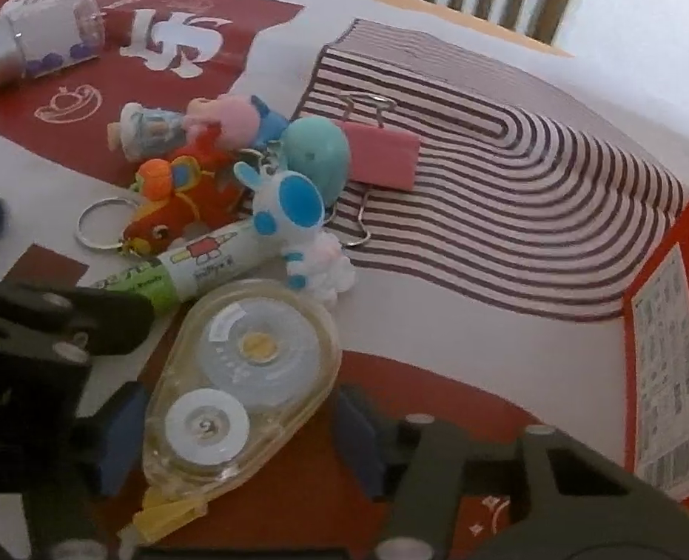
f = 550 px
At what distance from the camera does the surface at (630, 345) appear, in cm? 20.5cm.
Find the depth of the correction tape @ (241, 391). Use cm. 14.1cm.
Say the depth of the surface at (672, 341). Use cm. 17.3cm.
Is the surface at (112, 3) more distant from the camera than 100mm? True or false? True.
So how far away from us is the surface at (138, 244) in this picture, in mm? 187mm.
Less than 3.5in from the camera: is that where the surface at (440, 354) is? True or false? False.
